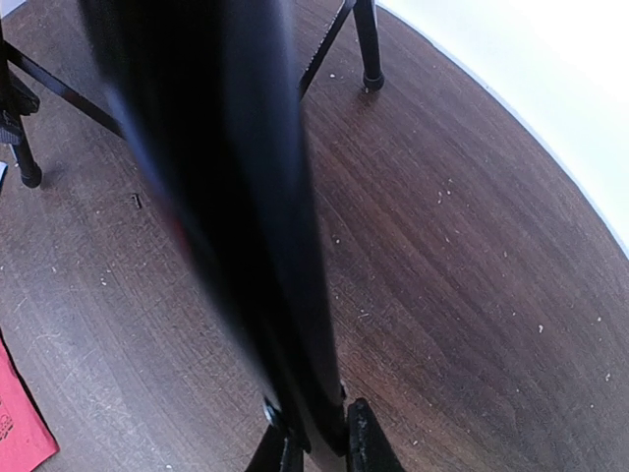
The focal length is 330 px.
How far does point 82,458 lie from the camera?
152 millimetres

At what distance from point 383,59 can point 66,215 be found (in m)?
0.315

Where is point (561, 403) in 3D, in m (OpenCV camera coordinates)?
(0.204, 0.143, 0.204)

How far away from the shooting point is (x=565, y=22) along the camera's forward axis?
205mm

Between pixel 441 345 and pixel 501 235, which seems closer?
pixel 441 345

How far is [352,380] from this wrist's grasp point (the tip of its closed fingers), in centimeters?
11.4

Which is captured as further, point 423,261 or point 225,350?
point 423,261

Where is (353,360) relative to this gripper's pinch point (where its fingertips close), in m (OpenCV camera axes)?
(0.020, 0.026, 0.109)

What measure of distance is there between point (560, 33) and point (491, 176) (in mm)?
164

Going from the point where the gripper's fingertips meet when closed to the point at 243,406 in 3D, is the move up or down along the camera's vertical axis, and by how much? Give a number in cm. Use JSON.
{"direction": "down", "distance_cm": 5.2}

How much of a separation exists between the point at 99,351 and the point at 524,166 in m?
0.384

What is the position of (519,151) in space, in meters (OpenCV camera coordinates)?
(0.195, -0.080, 0.279)

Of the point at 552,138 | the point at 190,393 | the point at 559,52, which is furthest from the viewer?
the point at 552,138

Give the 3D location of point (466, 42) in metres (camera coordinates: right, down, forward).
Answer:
(0.163, -0.212, 0.304)

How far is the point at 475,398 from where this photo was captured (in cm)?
20.1

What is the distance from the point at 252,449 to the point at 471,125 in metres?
0.317

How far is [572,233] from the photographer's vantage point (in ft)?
0.848

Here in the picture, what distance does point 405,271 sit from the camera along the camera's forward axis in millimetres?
226

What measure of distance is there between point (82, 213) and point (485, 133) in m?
0.353

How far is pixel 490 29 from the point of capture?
0.271 metres

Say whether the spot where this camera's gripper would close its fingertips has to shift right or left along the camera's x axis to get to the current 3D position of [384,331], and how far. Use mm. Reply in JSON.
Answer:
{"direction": "right", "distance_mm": 41}

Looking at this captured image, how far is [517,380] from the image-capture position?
20.8 centimetres

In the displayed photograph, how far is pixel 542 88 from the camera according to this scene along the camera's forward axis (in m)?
0.270

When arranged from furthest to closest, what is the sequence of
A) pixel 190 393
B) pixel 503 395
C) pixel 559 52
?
pixel 559 52
pixel 503 395
pixel 190 393

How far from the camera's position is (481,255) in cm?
23.7
